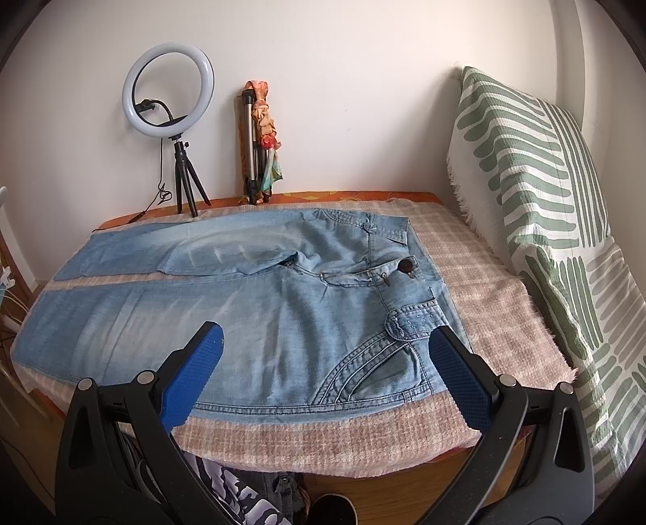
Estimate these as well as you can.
Give the pixel coordinates of the pants. Don't guess: give 'missing' if it isn't shown.

(263,307)

is the camera less than 8.1 inches away from the point at (359,54)
Return a boolean.

false

distance from camera to the pink checked cloth at (464,275)? Don't guess: give 'missing' if it isn't shown.

16.1 inches

Looking at this photo, would you say the point at (305,255) is nearer to the camera than the point at (194,150)? Return a boolean.

true

Give a pixel on a green striped cushion, and its distance along the optical axis in inches. Don't guess: give 'missing' if it isn't shown.

(525,170), 14.3 inches

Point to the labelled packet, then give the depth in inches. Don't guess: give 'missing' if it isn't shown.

missing

